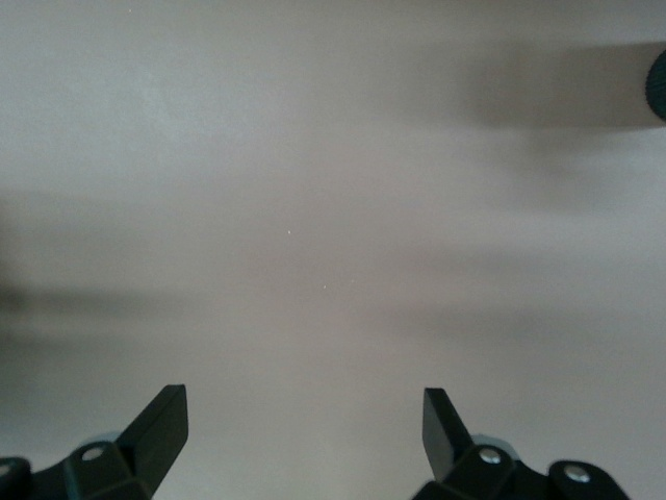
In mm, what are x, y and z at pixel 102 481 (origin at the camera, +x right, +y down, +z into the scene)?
(-56, 55, 96)

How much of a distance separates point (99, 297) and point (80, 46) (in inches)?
12.40

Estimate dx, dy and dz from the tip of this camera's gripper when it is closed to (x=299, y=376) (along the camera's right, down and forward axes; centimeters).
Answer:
(-4.0, 11.4, 39.5)

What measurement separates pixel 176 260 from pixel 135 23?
0.950 ft

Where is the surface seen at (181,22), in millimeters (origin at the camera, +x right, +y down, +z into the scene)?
(-182, -271, 471)

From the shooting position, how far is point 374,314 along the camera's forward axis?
0.539 metres

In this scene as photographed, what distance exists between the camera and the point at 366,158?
499 mm

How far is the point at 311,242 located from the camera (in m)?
0.521

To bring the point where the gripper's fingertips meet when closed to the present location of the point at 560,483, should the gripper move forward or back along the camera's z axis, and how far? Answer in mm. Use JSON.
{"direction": "back", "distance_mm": 70}

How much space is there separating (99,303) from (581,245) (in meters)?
0.643

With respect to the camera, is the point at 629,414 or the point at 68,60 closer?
the point at 68,60

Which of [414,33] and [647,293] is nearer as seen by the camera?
[414,33]

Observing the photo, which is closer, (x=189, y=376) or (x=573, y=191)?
(x=573, y=191)

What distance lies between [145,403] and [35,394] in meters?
0.158

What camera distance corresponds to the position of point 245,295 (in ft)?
1.762

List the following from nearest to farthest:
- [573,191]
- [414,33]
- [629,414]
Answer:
[414,33] → [573,191] → [629,414]

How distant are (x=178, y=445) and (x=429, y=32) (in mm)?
490

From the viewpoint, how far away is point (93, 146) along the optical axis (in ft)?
1.647

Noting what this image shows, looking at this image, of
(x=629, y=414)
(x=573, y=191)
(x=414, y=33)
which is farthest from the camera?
(x=629, y=414)

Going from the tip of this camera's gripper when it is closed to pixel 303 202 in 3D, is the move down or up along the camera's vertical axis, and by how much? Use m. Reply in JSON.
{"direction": "up", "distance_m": 0.122}

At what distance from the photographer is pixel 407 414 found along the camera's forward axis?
0.567 meters

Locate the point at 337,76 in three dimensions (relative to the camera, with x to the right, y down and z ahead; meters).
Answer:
(0.002, -0.209, 0.480)

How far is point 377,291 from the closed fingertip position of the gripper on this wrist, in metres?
0.374

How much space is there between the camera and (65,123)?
49.7 cm

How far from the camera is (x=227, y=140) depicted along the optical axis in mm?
497

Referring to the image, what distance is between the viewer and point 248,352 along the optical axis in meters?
0.553

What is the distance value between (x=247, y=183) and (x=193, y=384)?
0.293 meters
